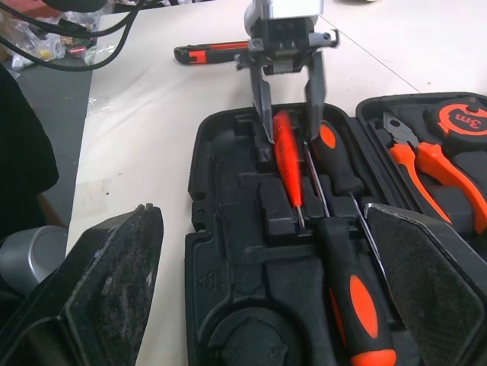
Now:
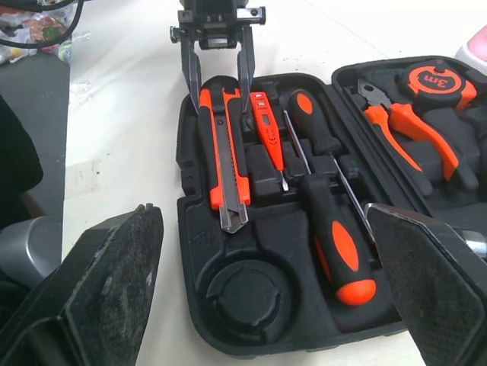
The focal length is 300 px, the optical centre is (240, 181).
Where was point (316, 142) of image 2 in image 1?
[336, 180]
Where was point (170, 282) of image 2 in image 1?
[172, 324]
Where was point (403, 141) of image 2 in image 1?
[431, 186]
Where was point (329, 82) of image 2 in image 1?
[353, 115]
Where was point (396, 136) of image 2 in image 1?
[423, 179]
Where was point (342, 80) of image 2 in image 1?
[366, 113]
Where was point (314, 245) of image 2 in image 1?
[329, 299]
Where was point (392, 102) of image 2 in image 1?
[419, 141]
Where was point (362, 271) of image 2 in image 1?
[381, 338]
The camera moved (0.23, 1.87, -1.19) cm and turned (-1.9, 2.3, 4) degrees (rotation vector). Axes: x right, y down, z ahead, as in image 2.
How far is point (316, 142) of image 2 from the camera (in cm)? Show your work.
Match in image 1: (336, 180)
Lens distortion: small
Corrected for the turn = (336, 180) rotated by (1.9, -2.3, -4) degrees = (322, 164)
Disparity in y = 164 - 142 = 22 px
Pixels from centre = 164 - 181 = -17 px
Depth = (focal length * move down - pixels from centre * move ahead) / disparity = (300 * 1.87 - (-17) * (-1.19)) / 22 = (561 - 20.23) / 22 = 540.77 / 22 = 24.6 cm
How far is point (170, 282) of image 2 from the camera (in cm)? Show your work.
Match in image 1: (172, 324)
Lens distortion: small
Corrected for the turn = (172, 324) rotated by (1.9, -2.3, -4) degrees = (170, 318)
Disparity in y = 318 - 282 = 36 px
Pixels from centre = 318 - 181 = 137 px
Depth = (focal length * move down - pixels from centre * move ahead) / disparity = (300 * 1.87 - 137 * (-1.19)) / 36 = (561 - (-163.03)) / 36 = 724.03 / 36 = 20.1 cm
